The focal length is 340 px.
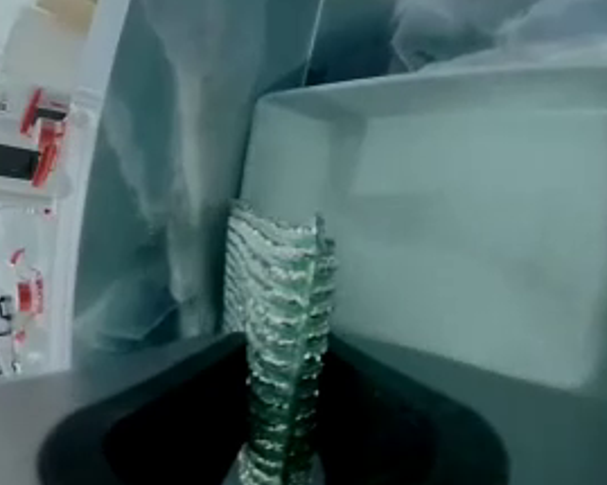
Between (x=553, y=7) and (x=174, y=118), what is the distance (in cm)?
20.1

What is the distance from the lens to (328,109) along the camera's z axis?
0.181 metres

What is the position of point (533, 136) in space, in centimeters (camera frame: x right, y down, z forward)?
(10.7, -4.5, 13.6)

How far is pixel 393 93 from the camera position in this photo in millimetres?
151

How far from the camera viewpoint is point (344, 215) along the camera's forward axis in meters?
0.194

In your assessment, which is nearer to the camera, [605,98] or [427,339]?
[605,98]

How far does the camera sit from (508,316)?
146 millimetres

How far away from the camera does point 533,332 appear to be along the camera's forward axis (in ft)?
0.459

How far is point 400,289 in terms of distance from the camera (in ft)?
0.578

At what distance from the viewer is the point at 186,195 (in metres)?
0.165

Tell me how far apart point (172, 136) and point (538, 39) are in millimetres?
190

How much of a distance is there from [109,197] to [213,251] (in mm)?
69

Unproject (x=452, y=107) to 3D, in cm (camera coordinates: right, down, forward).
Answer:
(7.5, -6.4, 15.2)

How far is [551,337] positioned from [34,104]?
79.9 cm

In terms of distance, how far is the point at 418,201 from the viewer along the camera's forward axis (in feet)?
0.557

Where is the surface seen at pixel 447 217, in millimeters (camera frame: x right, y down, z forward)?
(71, -11, 161)

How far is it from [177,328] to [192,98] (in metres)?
0.124

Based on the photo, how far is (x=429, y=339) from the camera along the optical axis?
0.168 metres

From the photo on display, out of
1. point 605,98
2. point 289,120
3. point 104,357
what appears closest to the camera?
point 605,98

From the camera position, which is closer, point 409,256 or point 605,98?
point 605,98

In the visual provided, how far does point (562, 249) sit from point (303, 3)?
8.24 inches

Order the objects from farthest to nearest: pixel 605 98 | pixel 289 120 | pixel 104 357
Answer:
1. pixel 289 120
2. pixel 104 357
3. pixel 605 98
